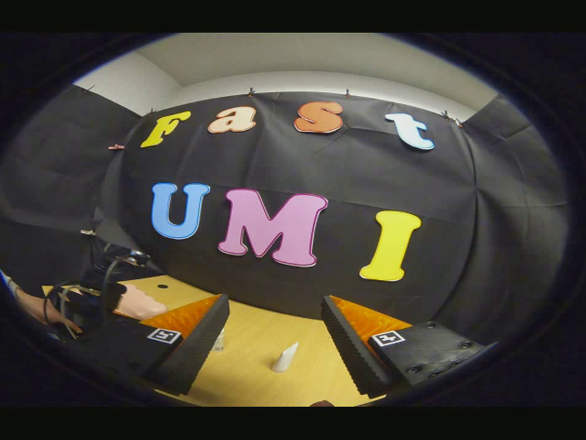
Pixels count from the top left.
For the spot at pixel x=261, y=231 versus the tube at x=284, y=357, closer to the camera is the tube at x=284, y=357.
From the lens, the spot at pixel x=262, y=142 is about 687 mm away.
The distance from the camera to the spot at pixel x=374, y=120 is 610 mm.
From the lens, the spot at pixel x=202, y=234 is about 718 mm away.
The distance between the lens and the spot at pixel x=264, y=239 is 667 mm.
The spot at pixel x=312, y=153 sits 651 mm from the camera.
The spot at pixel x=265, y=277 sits 667 mm from the camera.
